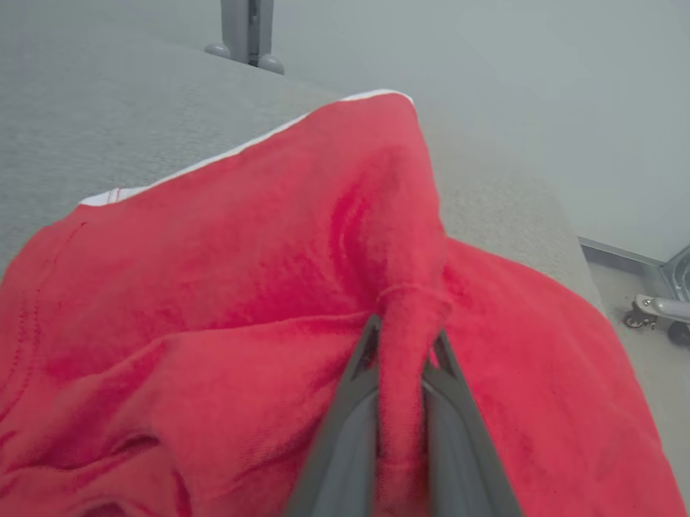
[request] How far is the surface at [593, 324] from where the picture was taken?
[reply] Roughly 20.5 cm.
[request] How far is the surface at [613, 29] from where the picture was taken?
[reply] Roughly 53.0 cm.
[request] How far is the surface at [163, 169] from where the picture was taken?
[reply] Roughly 23.8 cm.
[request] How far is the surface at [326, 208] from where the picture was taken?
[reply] Roughly 13.2 cm.
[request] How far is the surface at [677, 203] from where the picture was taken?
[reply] Roughly 71.9 cm.
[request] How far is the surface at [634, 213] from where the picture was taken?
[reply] Roughly 75.3 cm.
